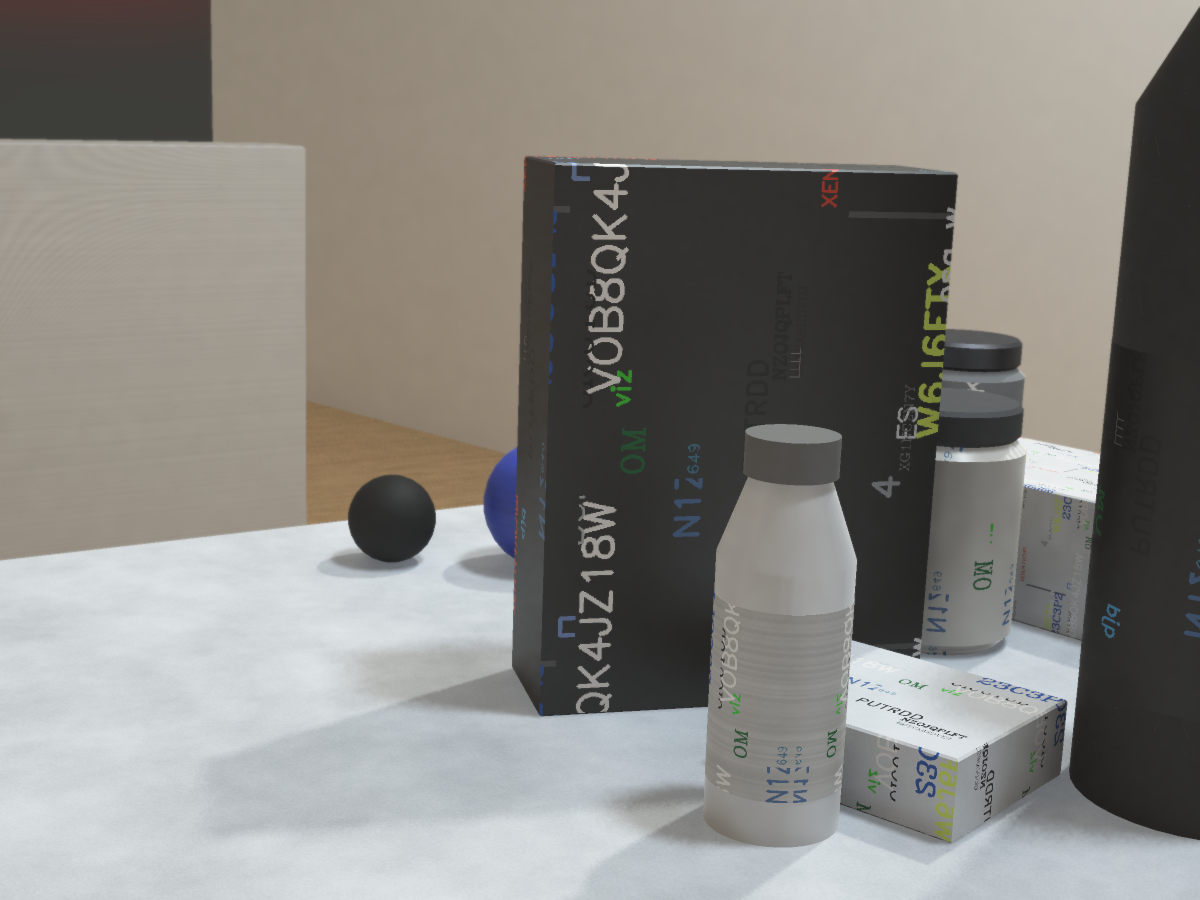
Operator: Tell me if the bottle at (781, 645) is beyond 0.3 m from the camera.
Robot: Yes
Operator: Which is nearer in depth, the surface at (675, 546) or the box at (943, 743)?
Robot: The box at (943, 743)
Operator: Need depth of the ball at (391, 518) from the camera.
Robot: 0.799 m
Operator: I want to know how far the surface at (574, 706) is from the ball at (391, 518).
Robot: 0.203 m
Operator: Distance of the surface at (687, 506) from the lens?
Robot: 0.622 m
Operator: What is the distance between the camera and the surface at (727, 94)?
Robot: 3.934 m
